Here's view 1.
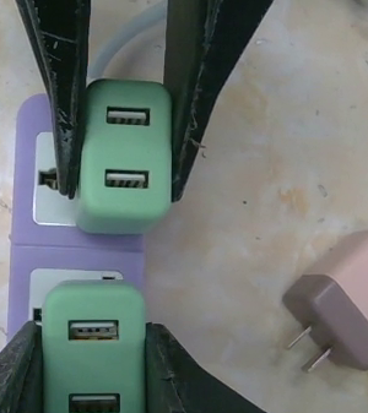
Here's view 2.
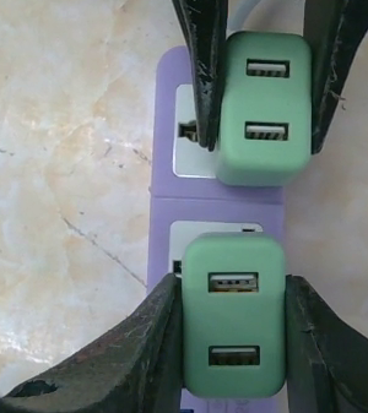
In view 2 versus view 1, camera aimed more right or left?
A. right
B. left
B
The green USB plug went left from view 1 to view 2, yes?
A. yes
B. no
B
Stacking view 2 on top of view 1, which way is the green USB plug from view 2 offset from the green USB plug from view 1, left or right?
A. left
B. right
B
